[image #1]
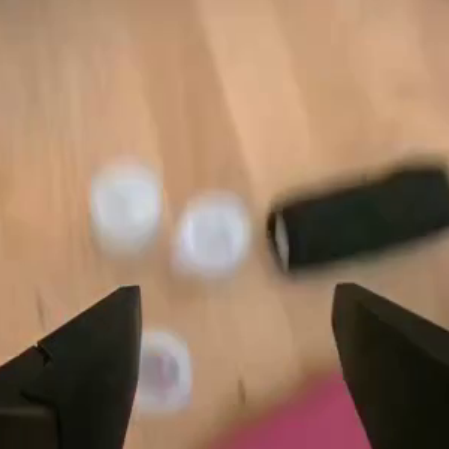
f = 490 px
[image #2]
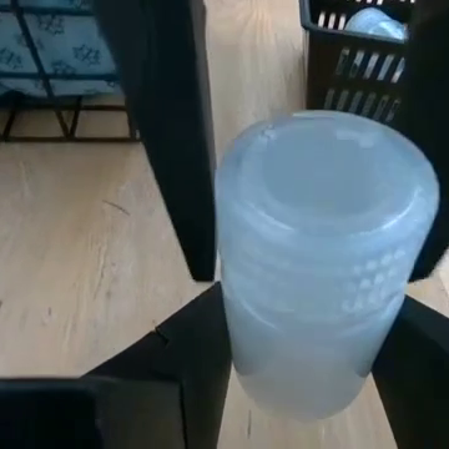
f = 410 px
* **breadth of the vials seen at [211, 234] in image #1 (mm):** 42
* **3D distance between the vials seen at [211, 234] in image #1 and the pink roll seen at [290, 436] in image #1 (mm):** 110
